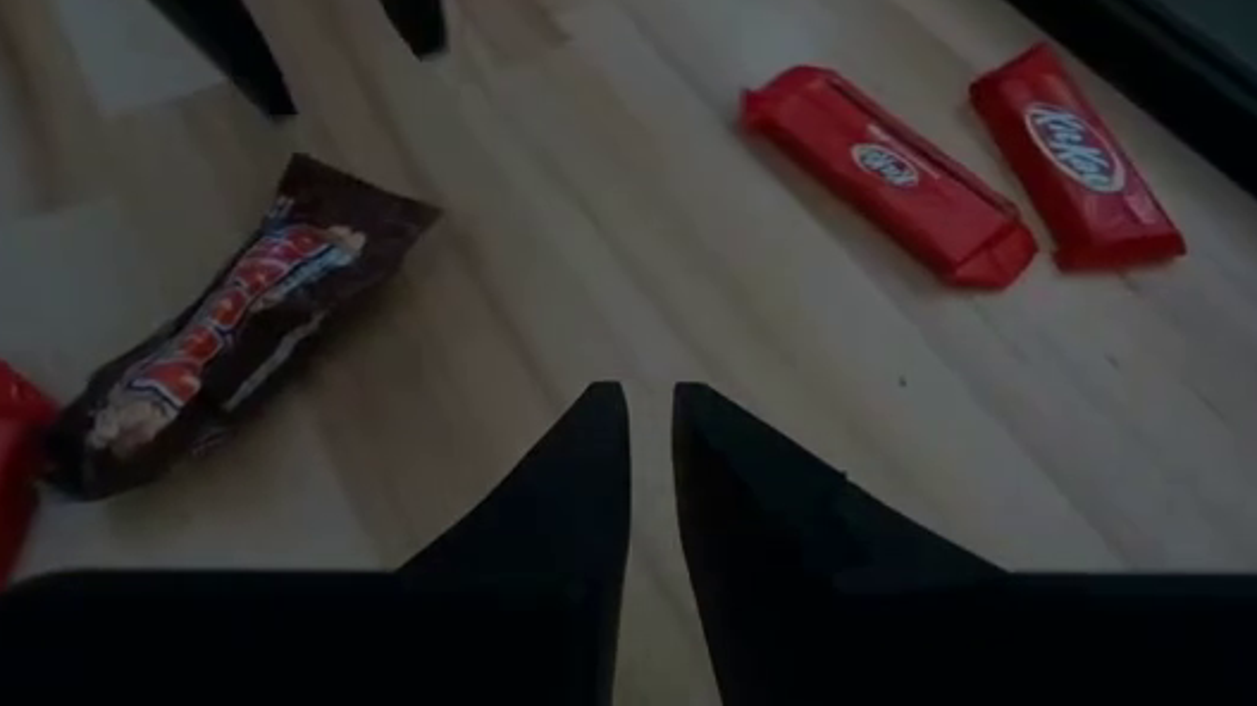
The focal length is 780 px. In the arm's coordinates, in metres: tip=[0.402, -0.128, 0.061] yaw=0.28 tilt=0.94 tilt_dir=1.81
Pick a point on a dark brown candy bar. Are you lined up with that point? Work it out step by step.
Dark brown candy bar: pixel (158, 406)
Where the gripper would land if lowered vertically: (614, 547)
Gap right in the image ≈ -0.093 m
Gap up in the image ≈ 0.020 m
Image right, in the arm's axes = (cos(yaw), sin(yaw)) = (cos(0.28), sin(0.28)) = (0.961, 0.276)
Image up, in the arm's axes = (-sin(yaw), cos(yaw)) = (-0.276, 0.961)
Move = gap right × image right + gap up × image up = -0.093 × (0.961, 0.276) + 0.020 × (-0.276, 0.961) = (-0.095, -0.006) m
Target = tip + move = (0.402, -0.128) + (-0.095, -0.006) = (0.307, -0.134) m
Length of the move = √((-0.095)² + (-0.006)²) = 0.095 m
Lined up (within 0.02 m)? 0.095 ≥ 0.02, so no
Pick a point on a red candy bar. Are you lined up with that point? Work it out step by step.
Red candy bar: pixel (878, 165)
Where the gripper would land if lowered vertically: (614, 547)
Gap right in the image ≈ 0.077 m
Gap up in the image ≈ 0.105 m
Image right, in the arm's axes = (cos(yaw), sin(yaw)) = (cos(0.28), sin(0.28)) = (0.961, 0.276)
Image up, in the arm's axes = (-sin(yaw), cos(yaw)) = (-0.276, 0.961)
Move = gap right × image right + gap up × image up = 0.077 × (0.961, 0.276) + 0.105 × (-0.276, 0.961) = (0.045, 0.122) m
Target = tip + move = (0.402, -0.128) + (0.045, 0.122) = (0.447, -0.006) m
Length of the move = √(0.045² + 0.122²) = 0.130 m
Lined up (within 0.02 m)? 0.130 ≥ 0.02, so no
